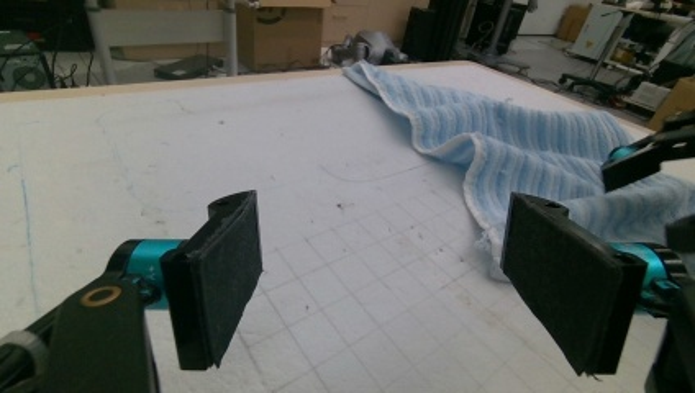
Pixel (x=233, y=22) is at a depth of 1.799 m.
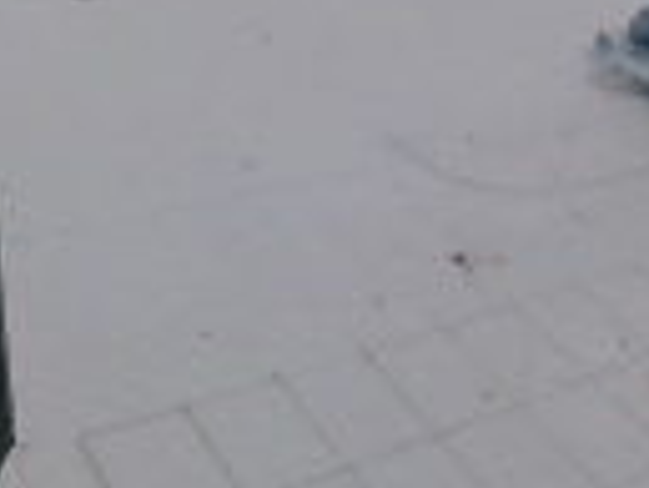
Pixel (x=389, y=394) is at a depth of 0.208 m.
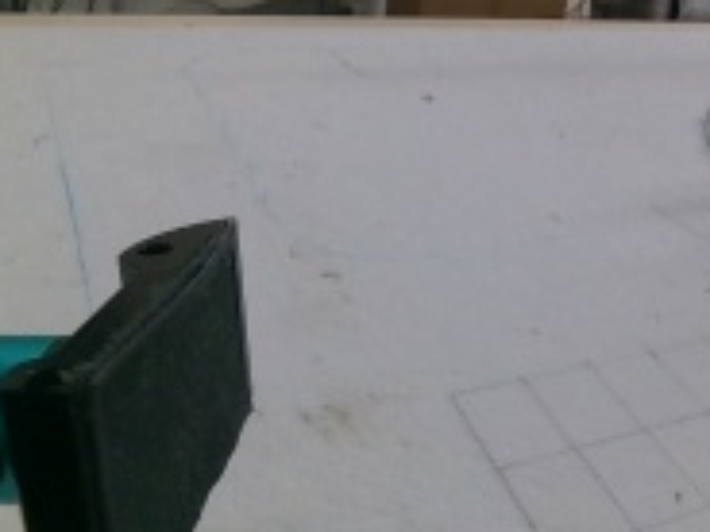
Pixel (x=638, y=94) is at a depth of 0.384 m.
